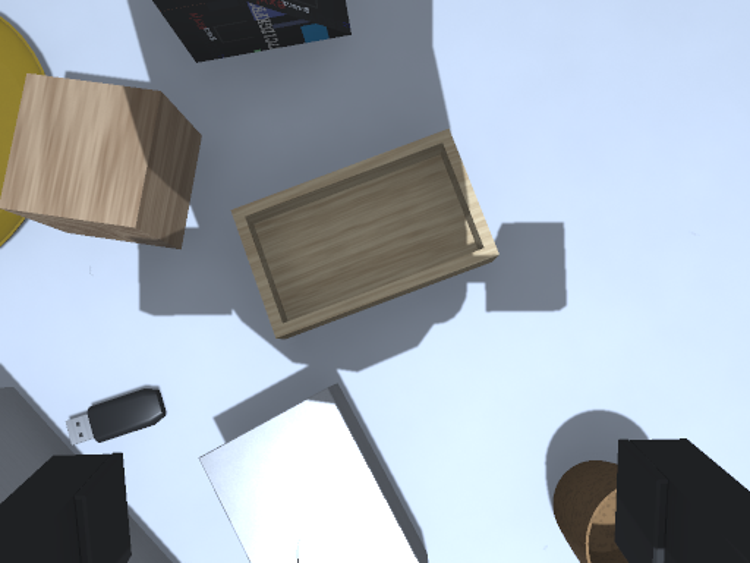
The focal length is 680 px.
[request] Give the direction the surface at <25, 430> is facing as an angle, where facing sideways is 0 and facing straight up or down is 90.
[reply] Approximately 0°.
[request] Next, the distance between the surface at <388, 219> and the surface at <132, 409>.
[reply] Approximately 152mm.
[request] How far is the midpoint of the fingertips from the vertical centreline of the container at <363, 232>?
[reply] Approximately 86mm.
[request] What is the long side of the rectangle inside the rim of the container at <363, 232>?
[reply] Approximately 98mm.
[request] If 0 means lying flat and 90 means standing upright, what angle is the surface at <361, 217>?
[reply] Approximately 0°.
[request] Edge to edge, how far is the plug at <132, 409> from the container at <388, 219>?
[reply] Approximately 65mm.
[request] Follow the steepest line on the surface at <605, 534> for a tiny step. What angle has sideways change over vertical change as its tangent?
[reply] Approximately 90°.
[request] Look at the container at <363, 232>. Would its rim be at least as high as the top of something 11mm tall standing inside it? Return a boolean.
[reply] True
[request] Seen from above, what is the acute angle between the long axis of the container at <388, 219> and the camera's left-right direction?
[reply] Approximately 20°.
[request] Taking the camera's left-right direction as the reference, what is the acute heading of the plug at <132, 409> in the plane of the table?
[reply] Approximately 18°.
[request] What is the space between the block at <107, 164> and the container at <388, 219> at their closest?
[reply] Approximately 28mm.
